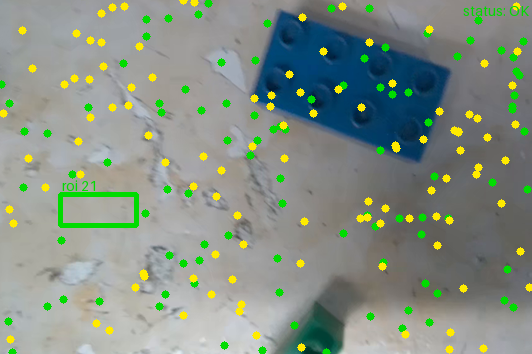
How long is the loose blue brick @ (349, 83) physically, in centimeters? 6.2
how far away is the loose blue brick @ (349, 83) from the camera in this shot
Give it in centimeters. 14.1
